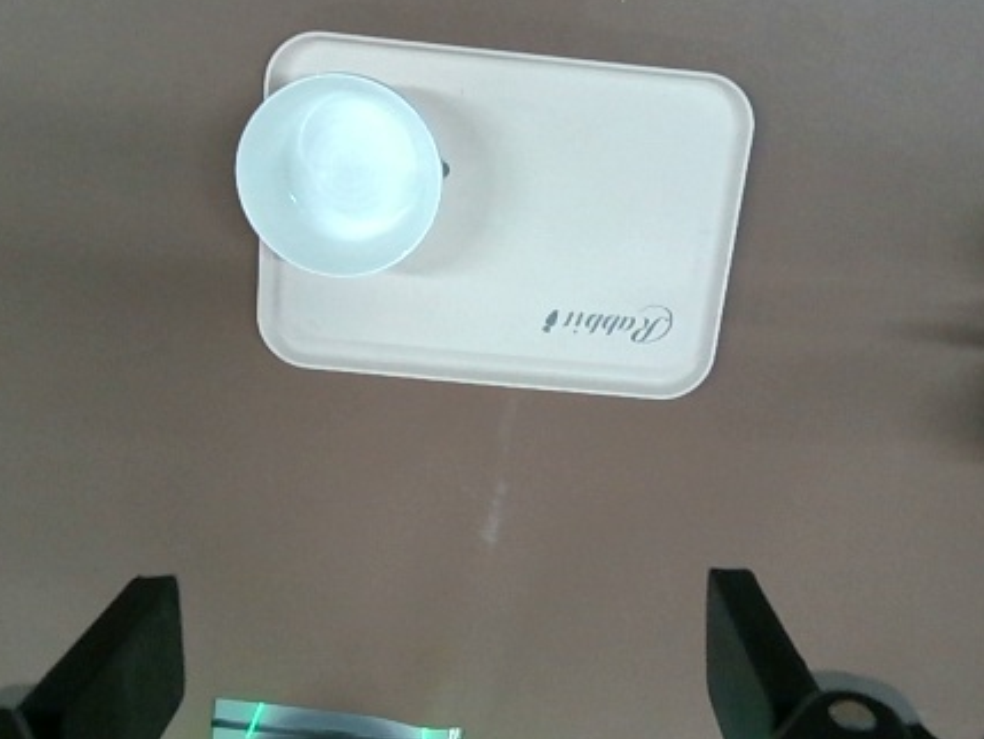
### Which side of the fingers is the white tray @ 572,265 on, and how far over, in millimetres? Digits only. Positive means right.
+54

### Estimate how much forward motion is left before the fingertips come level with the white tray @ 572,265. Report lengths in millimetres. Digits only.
428

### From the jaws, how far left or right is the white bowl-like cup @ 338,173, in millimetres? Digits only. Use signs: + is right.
-94

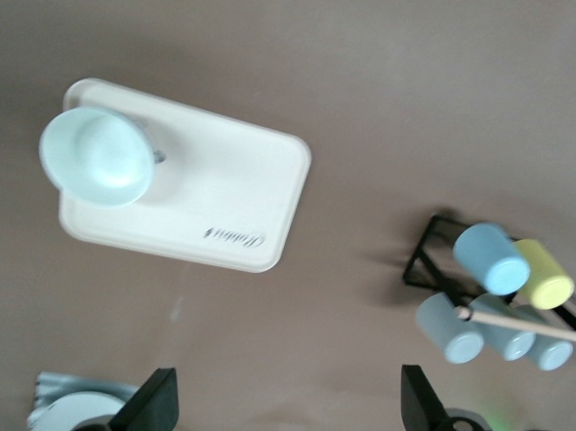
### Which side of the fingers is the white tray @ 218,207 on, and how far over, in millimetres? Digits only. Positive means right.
-131

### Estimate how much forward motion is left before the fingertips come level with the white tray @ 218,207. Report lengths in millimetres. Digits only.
389

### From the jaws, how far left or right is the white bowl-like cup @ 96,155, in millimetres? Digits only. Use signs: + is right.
-268

